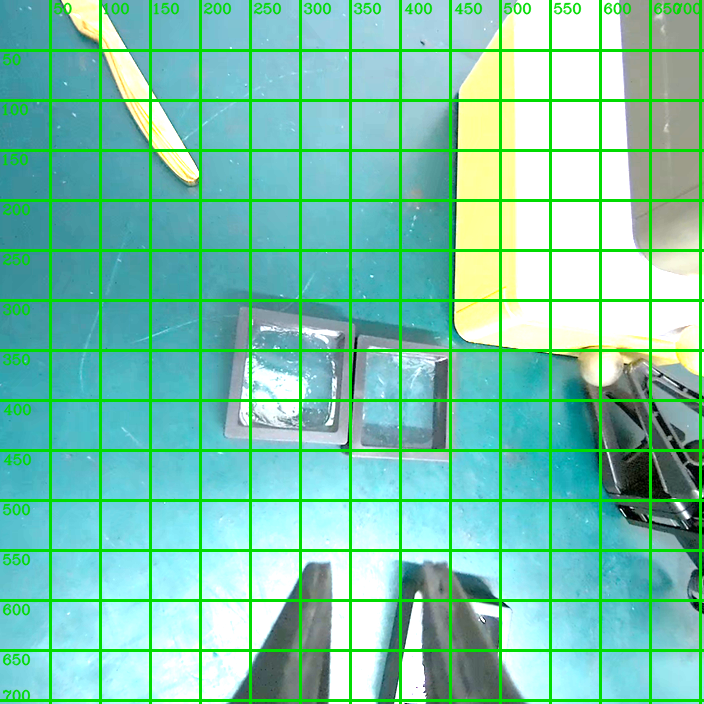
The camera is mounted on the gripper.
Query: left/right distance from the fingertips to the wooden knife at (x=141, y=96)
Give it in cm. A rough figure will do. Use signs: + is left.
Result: +14
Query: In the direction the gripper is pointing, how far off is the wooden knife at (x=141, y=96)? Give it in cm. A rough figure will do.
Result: 22
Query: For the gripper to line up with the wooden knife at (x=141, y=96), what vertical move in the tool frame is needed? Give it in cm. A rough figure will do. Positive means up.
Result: +11
